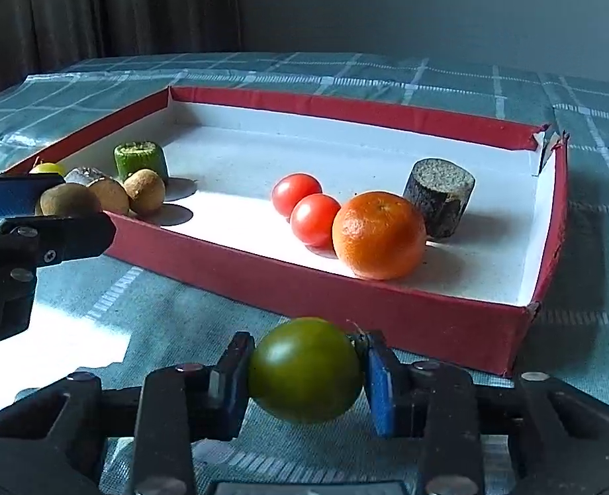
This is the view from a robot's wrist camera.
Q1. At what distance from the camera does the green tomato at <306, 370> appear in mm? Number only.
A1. 114

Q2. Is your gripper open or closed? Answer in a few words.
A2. Partly closed, gripping an object

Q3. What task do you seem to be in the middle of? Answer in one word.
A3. Sorting

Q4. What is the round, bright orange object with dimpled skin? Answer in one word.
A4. Orange

